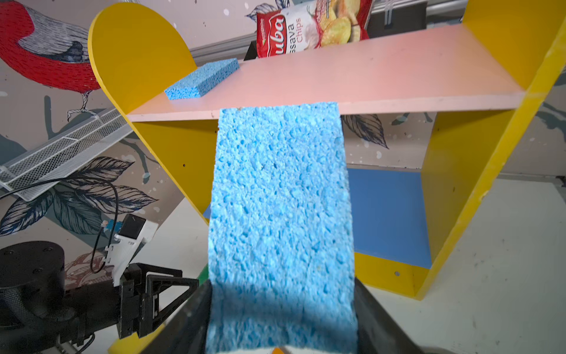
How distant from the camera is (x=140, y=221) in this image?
1.011 ft

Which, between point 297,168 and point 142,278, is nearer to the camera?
point 297,168

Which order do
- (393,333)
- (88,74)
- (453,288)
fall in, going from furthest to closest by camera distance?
(88,74), (453,288), (393,333)

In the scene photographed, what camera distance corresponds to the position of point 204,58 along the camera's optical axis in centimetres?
63.3

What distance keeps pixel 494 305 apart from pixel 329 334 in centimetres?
49.9

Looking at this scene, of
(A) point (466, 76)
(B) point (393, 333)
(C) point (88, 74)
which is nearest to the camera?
(B) point (393, 333)

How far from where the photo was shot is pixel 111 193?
64.7 centimetres

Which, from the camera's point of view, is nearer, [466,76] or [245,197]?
[245,197]

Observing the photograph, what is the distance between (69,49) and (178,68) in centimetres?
37.5

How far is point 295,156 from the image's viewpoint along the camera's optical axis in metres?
0.106

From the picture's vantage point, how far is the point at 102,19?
0.980 ft

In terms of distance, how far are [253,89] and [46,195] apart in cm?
65.0

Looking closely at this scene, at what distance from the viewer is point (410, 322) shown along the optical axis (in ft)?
1.262

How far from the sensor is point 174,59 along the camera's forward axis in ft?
1.342

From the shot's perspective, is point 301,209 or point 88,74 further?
point 88,74

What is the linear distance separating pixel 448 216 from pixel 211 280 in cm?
30.5

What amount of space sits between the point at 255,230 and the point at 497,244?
1.975ft

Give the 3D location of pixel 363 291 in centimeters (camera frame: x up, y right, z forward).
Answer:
(-4.4, 3.4, 8.4)

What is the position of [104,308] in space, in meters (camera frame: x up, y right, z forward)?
(-0.161, -0.234, 0.262)

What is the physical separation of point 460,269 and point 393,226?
20.2 centimetres

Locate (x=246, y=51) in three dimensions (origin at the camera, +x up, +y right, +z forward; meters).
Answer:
(0.339, -0.105, 0.569)

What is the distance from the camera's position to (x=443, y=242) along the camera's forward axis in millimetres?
272

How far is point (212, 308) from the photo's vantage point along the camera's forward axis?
3.43 inches
